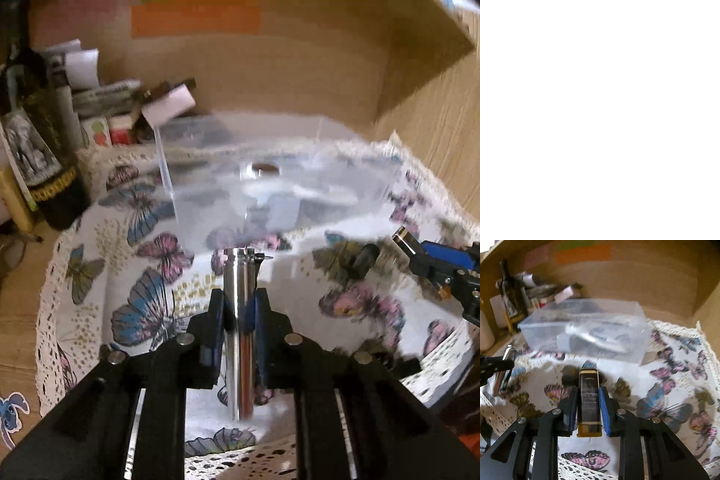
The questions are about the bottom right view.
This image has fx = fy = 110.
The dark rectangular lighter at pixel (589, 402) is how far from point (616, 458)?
83 mm

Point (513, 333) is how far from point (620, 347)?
396 mm

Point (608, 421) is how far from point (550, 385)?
139 mm

